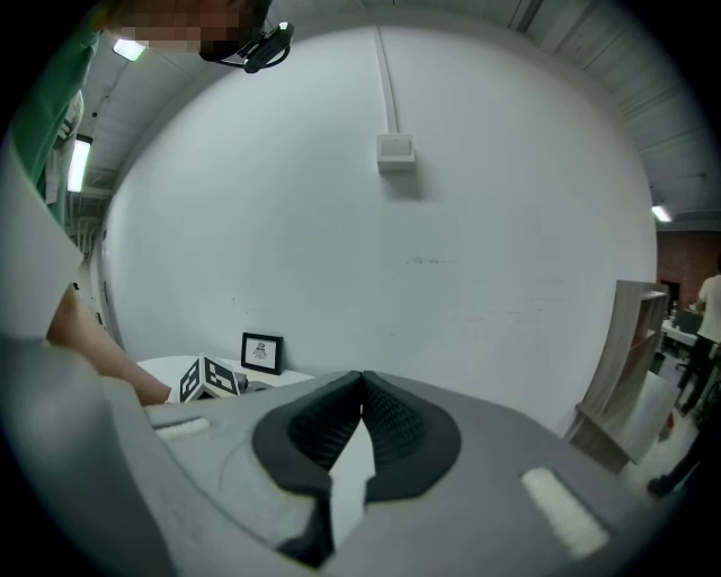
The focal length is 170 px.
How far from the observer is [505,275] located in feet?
1.192

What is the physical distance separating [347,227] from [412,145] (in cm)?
24.8

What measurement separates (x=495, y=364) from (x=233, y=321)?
2.743 ft

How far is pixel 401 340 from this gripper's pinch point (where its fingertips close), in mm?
344

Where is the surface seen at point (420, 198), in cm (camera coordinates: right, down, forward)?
(14.2, -21.4, 36.9)

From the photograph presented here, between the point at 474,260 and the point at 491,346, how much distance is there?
24.4 centimetres

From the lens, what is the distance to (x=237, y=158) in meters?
0.416

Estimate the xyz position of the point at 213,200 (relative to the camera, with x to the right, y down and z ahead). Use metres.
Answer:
(-0.525, -0.312, 0.448)

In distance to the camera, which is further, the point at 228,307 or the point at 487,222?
the point at 228,307

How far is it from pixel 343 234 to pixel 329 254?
2.30 inches

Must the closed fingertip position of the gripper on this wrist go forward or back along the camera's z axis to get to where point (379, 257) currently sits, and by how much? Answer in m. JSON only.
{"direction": "forward", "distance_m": 0.296}

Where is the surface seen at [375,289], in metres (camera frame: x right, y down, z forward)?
(0.034, 0.003, 0.414)

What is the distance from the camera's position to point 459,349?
1.328 feet

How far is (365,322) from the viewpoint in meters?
0.428

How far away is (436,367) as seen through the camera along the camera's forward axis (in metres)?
0.419

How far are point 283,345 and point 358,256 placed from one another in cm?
34.7

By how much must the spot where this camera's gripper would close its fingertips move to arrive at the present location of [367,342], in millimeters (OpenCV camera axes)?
(23, 89, 328)

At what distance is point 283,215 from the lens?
0.421m

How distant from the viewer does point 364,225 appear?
397 mm

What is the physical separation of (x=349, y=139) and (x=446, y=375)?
2.300 feet

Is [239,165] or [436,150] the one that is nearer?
[436,150]

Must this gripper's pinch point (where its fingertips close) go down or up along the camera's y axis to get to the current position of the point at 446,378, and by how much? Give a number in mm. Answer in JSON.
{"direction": "down", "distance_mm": 202}

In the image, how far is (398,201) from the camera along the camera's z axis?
1.239 feet

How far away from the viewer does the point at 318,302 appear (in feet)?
1.440
